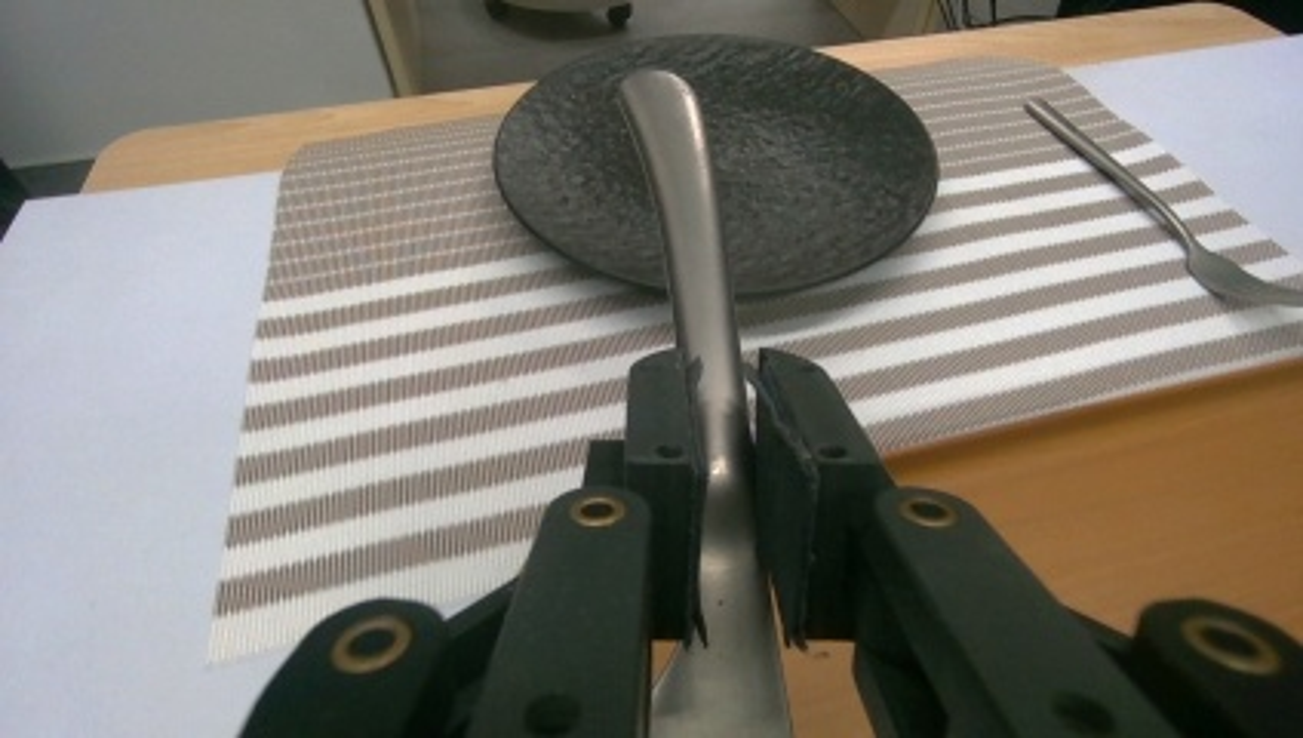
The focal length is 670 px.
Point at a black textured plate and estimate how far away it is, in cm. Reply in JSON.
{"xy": [815, 152], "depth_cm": 33.4}
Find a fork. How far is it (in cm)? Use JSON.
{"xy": [1141, 192], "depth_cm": 32.3}
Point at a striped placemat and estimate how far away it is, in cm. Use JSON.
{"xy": [401, 401], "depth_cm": 24.9}
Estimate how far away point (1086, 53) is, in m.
0.431
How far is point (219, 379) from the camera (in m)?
0.256
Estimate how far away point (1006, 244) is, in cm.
30.4
